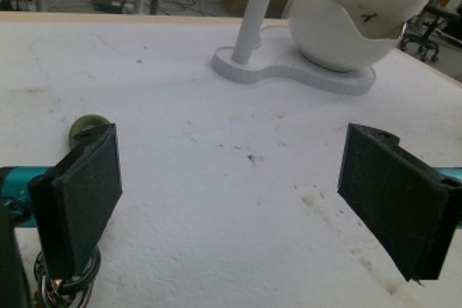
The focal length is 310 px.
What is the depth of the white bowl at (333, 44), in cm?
36.1
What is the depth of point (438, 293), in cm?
18.2
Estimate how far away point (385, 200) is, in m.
0.08
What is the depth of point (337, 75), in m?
0.38
